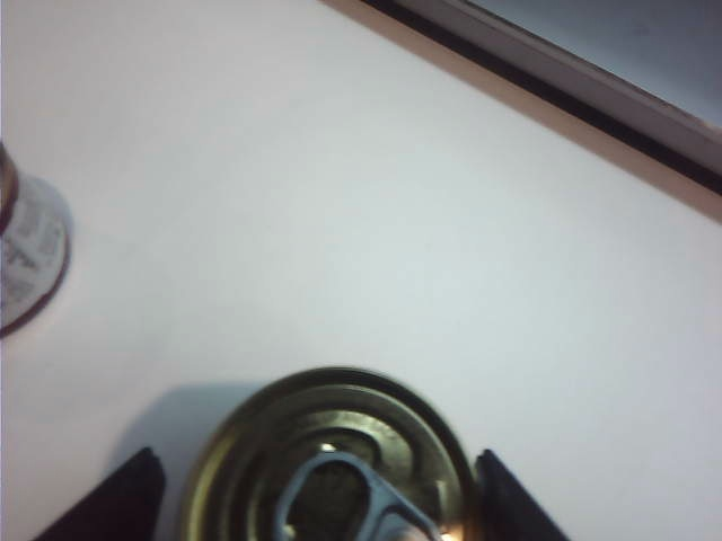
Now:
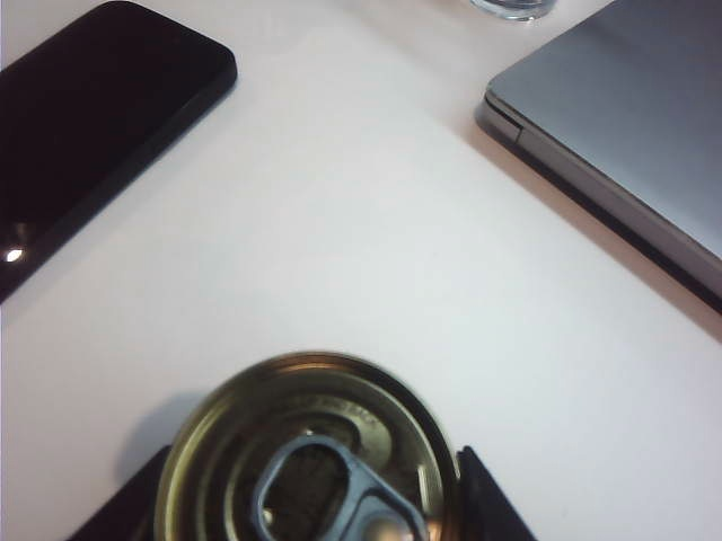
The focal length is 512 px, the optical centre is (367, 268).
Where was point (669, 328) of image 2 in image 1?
[398, 66]
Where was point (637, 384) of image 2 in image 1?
[360, 114]
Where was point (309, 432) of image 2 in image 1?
moved
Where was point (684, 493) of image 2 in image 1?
[398, 194]
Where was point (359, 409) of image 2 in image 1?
moved
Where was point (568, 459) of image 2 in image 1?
[281, 182]
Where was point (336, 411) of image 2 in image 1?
moved
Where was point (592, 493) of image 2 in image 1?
[304, 205]
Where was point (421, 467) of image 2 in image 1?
moved
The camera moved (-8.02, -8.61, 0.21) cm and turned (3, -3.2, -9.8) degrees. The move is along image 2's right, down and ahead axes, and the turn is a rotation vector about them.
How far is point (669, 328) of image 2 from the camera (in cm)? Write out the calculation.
Match in image 1: (398, 66)
Lens distortion: small
With the camera's turn undone = (398, 66) rotated by (-3, 3.2, 9.8) degrees = (457, 106)
Parallax in y = 106 - 328 = -222 px
Pixels from centre = 106 - 268 = -162 px
Depth = (focal length · move down - pixels from centre · move ahead) / parallax = (512 · (-8.61) - (-162) · 0.21) / (-222) = (-4408.32 - (-34.02)) / (-222) = -4374.3 / (-222) = 19.7 cm
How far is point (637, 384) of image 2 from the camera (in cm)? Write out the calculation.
Match in image 1: (360, 114)
Lens distortion: small
With the camera's turn undone = (360, 114) rotated by (-3, 3.2, 9.8) degrees = (412, 146)
Parallax in y = 146 - 384 = -238 px
Pixels from centre = 146 - 268 = -122 px
Depth = (focal length · move down - pixels from centre · move ahead) / parallax = (512 · (-8.61) - (-122) · 0.21) / (-238) = (-4408.32 - (-25.62)) / (-238) = -4382.7 / (-238) = 18.4 cm
